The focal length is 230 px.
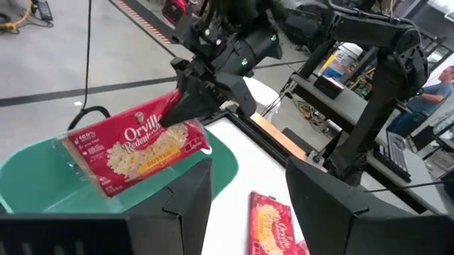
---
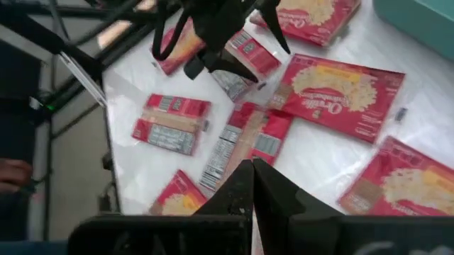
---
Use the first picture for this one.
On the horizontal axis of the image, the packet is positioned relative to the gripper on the left.
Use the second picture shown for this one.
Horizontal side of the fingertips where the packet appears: right
